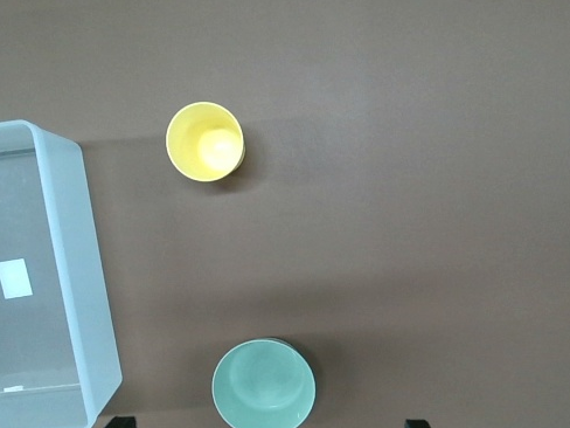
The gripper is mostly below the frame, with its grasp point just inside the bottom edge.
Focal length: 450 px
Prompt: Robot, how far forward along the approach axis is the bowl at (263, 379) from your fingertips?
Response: Close to 396 millimetres.

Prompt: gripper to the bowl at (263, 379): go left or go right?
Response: The answer is left.

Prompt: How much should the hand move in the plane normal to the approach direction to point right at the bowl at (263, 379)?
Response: Shift 38 millimetres left and 129 millimetres down.

